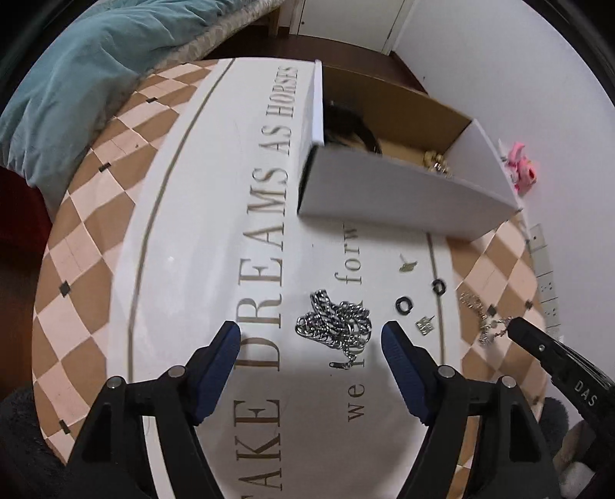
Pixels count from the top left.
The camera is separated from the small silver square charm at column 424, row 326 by 6 in.
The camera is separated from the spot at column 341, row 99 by 7 in.
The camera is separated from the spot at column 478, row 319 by 7 in.
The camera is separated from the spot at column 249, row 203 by 6 in.
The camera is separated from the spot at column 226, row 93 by 8 in.
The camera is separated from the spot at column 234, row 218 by 6 in.
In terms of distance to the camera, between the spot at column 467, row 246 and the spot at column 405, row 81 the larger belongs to the spot at column 405, row 81.
